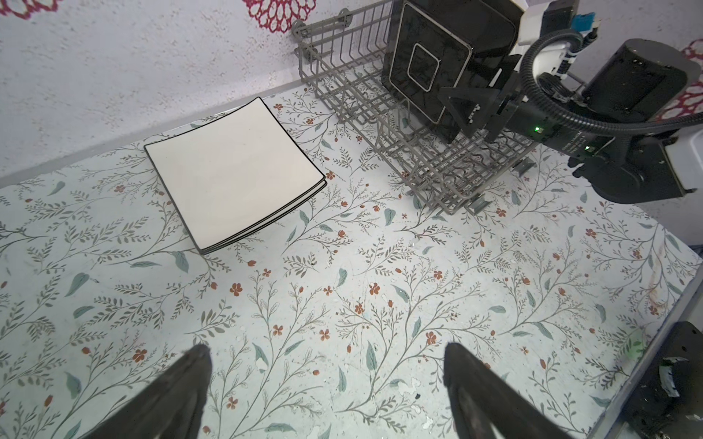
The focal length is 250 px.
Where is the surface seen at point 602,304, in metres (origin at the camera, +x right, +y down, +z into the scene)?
(0.425, 0.127, 0.383)

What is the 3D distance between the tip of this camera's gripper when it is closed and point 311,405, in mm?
258

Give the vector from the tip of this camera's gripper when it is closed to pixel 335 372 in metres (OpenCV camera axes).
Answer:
(0.008, 0.133, 0.218)

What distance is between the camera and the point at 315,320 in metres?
0.337

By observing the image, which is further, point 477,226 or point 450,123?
point 450,123

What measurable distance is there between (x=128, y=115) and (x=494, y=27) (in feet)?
2.070

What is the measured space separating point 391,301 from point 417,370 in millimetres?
86

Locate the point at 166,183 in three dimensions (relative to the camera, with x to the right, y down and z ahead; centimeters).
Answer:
(-25.4, -5.0, 38.2)

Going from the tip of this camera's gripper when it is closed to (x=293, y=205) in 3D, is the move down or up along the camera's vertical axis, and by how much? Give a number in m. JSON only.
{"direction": "up", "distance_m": 0.069}

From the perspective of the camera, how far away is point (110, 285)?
1.100 feet

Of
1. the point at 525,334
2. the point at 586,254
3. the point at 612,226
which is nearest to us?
the point at 525,334

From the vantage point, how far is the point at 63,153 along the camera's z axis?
17.15 inches

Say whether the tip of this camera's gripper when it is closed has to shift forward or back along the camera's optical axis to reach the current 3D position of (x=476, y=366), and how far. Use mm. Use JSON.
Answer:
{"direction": "back", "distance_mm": 19}

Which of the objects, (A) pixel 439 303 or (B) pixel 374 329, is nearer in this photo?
(B) pixel 374 329

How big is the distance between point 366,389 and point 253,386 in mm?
139

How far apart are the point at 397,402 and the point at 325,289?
0.157 meters

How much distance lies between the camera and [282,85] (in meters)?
0.571

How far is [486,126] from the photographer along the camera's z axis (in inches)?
13.86

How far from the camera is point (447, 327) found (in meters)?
0.347

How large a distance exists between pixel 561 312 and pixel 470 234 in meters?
0.162

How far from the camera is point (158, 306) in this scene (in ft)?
1.079

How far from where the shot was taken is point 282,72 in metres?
0.566

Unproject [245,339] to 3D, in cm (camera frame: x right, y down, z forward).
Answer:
(-11.0, 14.9, 32.1)

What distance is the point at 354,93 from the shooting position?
515 millimetres

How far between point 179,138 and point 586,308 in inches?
27.59

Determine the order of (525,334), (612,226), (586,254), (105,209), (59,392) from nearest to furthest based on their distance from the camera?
(59,392)
(525,334)
(105,209)
(586,254)
(612,226)

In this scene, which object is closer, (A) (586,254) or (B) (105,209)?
(B) (105,209)
